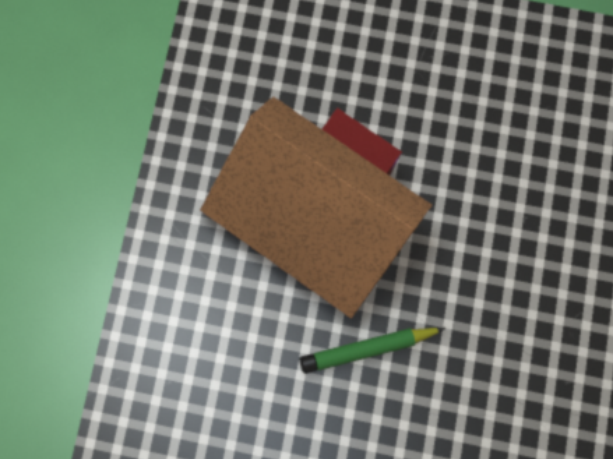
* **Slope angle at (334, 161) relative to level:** 39°
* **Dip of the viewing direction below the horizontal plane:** 75°
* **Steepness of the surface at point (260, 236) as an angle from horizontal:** 50°
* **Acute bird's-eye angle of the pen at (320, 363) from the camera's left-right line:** 16°
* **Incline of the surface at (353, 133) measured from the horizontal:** 0°
